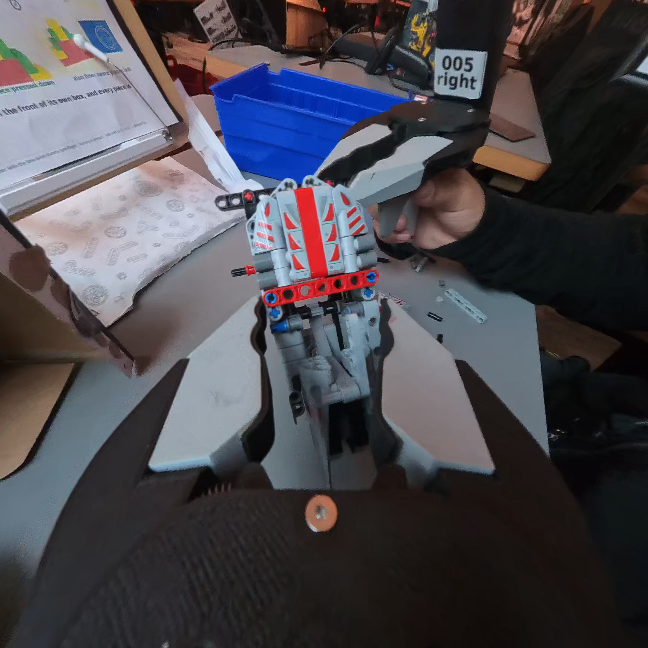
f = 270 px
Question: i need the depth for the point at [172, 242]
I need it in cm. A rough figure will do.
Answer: 29 cm from the camera.

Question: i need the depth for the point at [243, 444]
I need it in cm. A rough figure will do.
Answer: 7 cm from the camera.

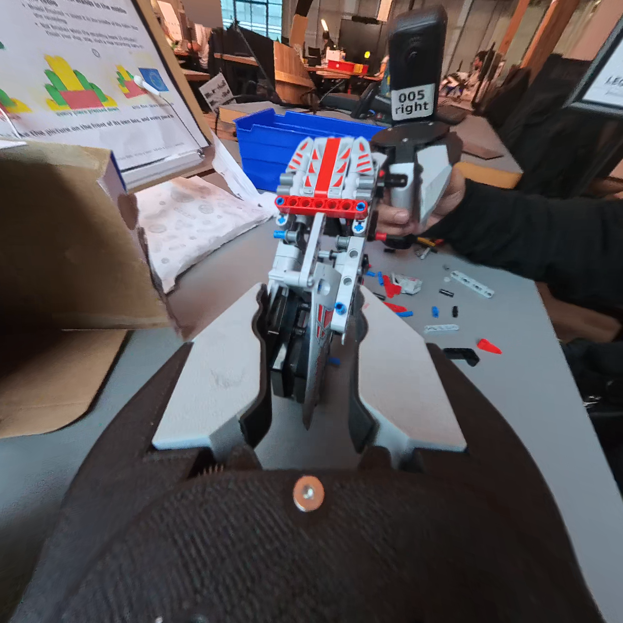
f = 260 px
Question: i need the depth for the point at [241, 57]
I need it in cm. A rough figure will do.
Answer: 257 cm from the camera.

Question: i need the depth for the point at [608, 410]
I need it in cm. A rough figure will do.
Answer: 26 cm from the camera.

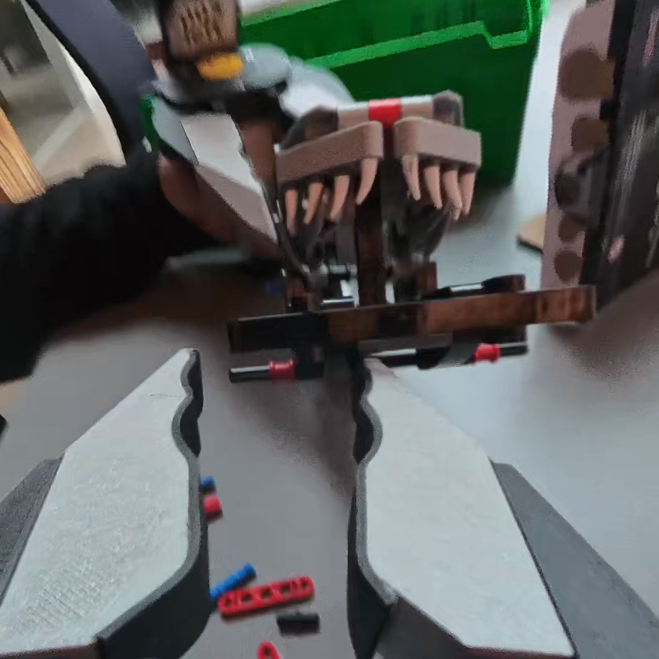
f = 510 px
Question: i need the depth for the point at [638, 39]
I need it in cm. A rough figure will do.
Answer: 21 cm from the camera.

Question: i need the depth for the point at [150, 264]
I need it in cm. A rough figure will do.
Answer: 37 cm from the camera.

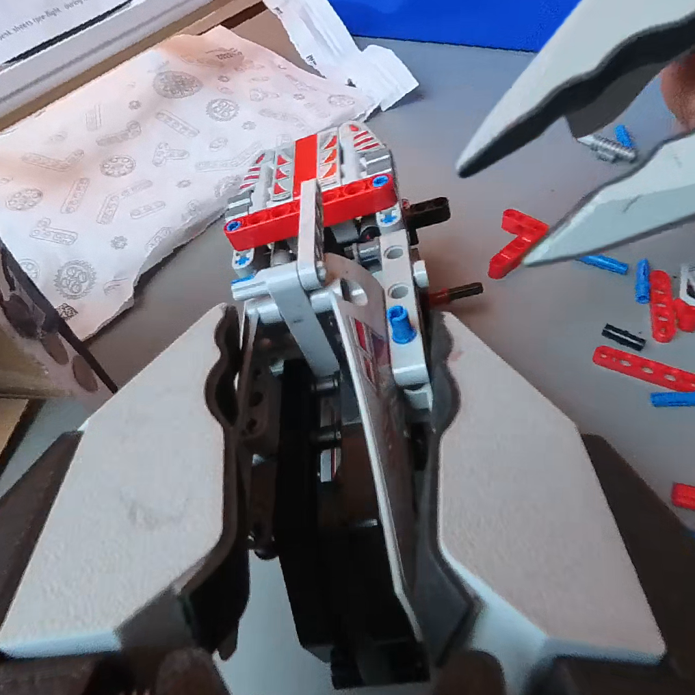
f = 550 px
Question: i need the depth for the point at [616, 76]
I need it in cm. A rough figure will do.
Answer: 17 cm from the camera.

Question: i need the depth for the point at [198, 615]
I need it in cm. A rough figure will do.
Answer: 7 cm from the camera.

